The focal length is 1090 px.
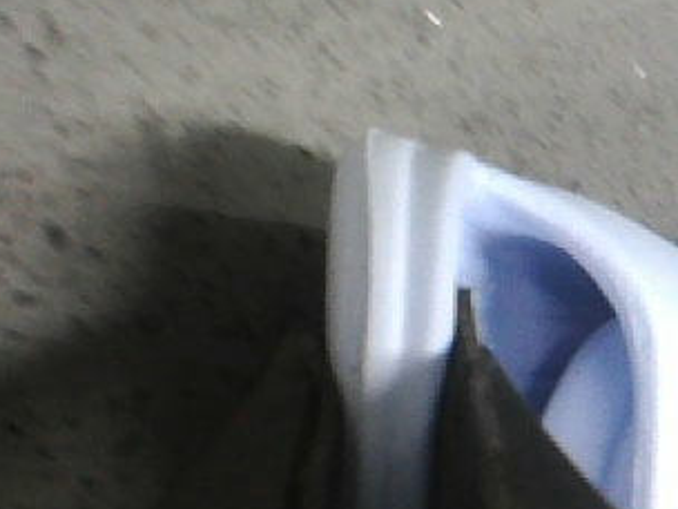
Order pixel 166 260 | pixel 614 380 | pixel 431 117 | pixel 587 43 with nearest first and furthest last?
1. pixel 166 260
2. pixel 614 380
3. pixel 431 117
4. pixel 587 43

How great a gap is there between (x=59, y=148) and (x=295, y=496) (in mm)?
66

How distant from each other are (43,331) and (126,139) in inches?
1.13

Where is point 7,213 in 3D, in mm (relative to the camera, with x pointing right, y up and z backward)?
(-39, 5, -131)

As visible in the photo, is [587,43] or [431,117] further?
[587,43]

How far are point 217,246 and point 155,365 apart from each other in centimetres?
2.1

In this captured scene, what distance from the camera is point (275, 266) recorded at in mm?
167

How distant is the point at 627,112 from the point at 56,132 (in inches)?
7.48

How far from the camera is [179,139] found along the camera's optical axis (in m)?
0.15

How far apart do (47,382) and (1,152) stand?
2.8 cm

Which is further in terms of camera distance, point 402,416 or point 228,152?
point 228,152

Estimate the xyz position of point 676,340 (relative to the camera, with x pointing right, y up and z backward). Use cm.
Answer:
(5.1, -1.3, -16.4)

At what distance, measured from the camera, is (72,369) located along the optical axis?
13.5 centimetres

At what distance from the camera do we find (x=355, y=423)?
0.12 metres

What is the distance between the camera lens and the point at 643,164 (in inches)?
11.48

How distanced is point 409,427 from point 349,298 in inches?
0.64

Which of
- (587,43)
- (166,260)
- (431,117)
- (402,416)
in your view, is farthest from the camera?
(587,43)

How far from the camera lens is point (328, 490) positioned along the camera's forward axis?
106 mm

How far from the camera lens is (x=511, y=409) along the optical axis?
0.10 m

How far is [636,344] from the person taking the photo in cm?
16.2

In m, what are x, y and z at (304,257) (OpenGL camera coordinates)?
(-0.005, 0.000, -0.172)

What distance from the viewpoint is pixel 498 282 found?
18.2 centimetres
